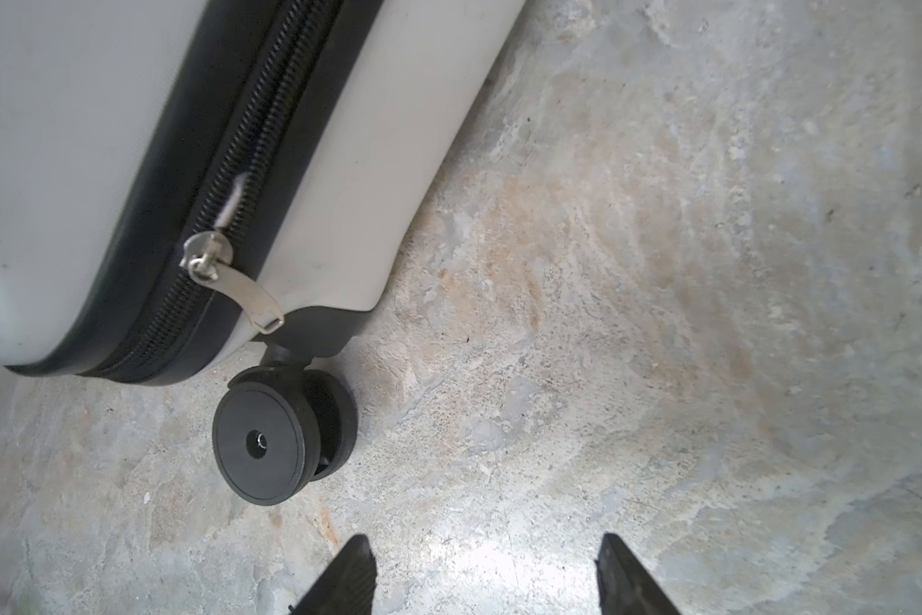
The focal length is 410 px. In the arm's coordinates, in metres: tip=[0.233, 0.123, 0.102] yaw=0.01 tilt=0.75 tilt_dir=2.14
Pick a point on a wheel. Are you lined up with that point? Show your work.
Wheel: pixel (284, 416)
Where the gripper would land, going straight down: (565, 478)
Error right in the image ≈ -0.120 m
Error up in the image ≈ 0.025 m
Image right, in the arm's axes = (cos(yaw), sin(yaw)) = (cos(0.01), sin(0.01)) = (1.000, 0.010)
Image up, in the arm's axes = (-sin(yaw), cos(yaw)) = (-0.010, 1.000)
Move = error right × image right + error up × image up = -0.120 × (1.000, 0.010) + 0.025 × (-0.010, 1.000) = (-0.120, 0.024) m
Goal = tip + move = (0.233, 0.123) + (-0.120, 0.024) = (0.113, 0.147) m
Length of the move = √((-0.120)² + 0.024²) = 0.122 m
Lined up (within 0.02 m)? 0.122 ≥ 0.02, so no
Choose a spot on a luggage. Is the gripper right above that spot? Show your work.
Luggage: pixel (191, 108)
Where the gripper would land, going straight down: (565, 478)
Error right in the image ≈ -0.070 m
Error up in the image ≈ 0.109 m
Image right, in the arm's axes = (cos(yaw), sin(yaw)) = (cos(0.01), sin(0.01)) = (1.000, 0.010)
Image up, in the arm's axes = (-sin(yaw), cos(yaw)) = (-0.010, 1.000)
Move = error right × image right + error up × image up = -0.070 × (1.000, 0.010) + 0.109 × (-0.010, 1.000) = (-0.071, 0.108) m
Goal = tip + move = (0.233, 0.123) + (-0.071, 0.108) = (0.162, 0.231) m
Length of the move = √((-0.071)² + 0.108²) = 0.129 m
Lined up (within 0.02 m)? 0.129 ≥ 0.02, so no
